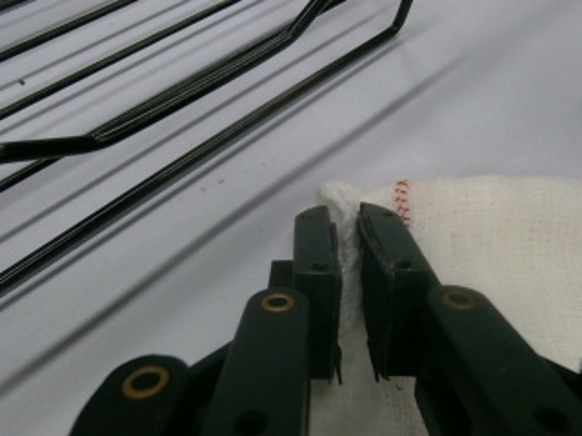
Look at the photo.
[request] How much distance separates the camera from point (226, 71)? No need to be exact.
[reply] 15 centimetres
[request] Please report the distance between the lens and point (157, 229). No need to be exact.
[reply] 12 centimetres
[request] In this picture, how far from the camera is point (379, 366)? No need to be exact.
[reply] 7 centimetres
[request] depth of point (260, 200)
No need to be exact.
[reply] 13 centimetres
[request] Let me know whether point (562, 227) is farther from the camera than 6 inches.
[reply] No
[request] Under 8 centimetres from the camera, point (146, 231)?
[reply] No
